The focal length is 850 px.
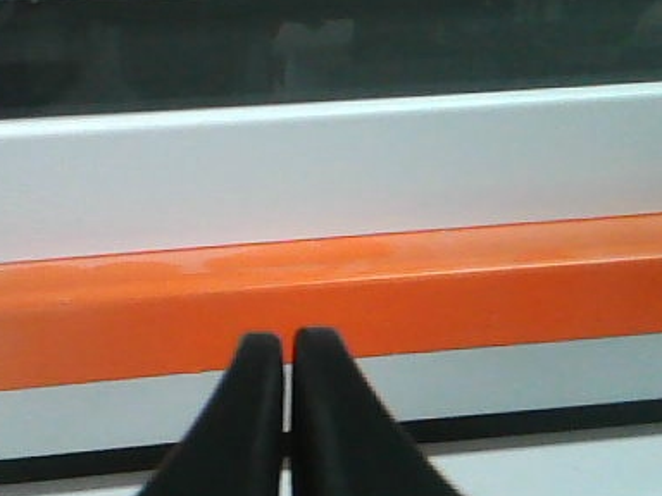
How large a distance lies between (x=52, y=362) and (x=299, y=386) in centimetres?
12.8

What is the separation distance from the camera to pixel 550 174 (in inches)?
8.84

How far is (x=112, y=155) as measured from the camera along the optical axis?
20.3 centimetres

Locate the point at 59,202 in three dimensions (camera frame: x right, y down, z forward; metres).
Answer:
(-0.067, -0.011, 0.208)

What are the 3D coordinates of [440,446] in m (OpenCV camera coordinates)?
(0.032, 0.059, 0.264)

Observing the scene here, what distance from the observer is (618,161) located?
8.84 inches

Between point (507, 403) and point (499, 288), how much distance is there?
56 mm

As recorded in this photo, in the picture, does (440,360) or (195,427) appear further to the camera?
(440,360)

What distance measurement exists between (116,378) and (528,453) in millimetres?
123

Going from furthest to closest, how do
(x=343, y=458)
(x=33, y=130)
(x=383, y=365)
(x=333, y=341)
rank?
1. (x=383, y=365)
2. (x=33, y=130)
3. (x=333, y=341)
4. (x=343, y=458)

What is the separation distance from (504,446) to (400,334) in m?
0.065

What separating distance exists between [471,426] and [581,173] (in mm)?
87

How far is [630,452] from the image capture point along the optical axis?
0.852ft

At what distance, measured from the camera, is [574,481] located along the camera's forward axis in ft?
0.825

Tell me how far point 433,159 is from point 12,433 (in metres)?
0.141

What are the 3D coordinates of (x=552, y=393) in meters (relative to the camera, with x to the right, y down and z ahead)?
(0.065, 0.042, 0.259)

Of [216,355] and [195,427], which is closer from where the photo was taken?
[195,427]

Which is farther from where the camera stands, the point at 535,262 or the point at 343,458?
the point at 535,262

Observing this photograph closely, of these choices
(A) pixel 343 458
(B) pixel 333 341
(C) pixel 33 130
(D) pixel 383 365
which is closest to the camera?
(A) pixel 343 458

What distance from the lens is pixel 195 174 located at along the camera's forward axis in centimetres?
20.8

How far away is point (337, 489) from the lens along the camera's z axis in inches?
3.15

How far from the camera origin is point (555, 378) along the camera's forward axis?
25.3 centimetres

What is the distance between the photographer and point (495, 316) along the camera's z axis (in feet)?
0.731
